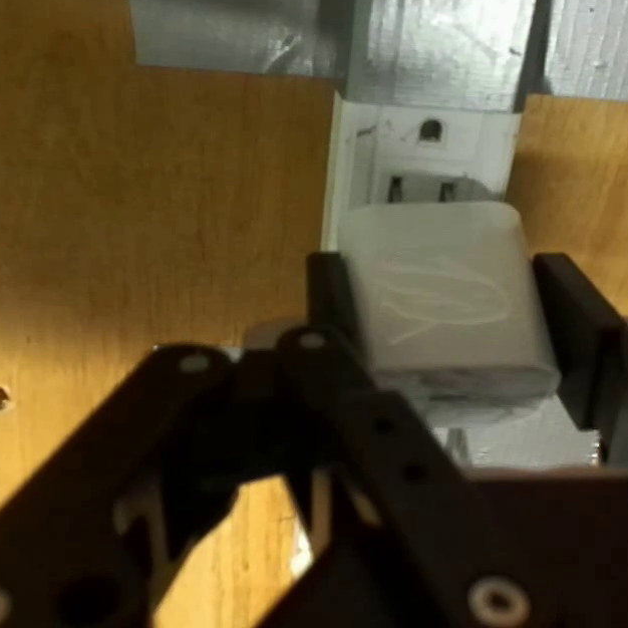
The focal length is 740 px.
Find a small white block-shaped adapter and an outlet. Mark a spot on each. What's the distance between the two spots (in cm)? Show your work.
Small white block-shaped adapter: pixel (435, 255), depth ~ 16.8 cm
Outlet: pixel (413, 154), depth ~ 17.8 cm
Difference in the image plane ~ 2.5 cm
Depth difference = 17.8 - 16.8 = 1.0 cm
Distance = sqrt(difference in the image plane**2 + depth difference**2) = sqrt(2.5**2 + 1.0**2) = 2.7 cm
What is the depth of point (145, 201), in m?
0.208
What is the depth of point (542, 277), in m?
0.165
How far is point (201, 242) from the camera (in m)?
0.214
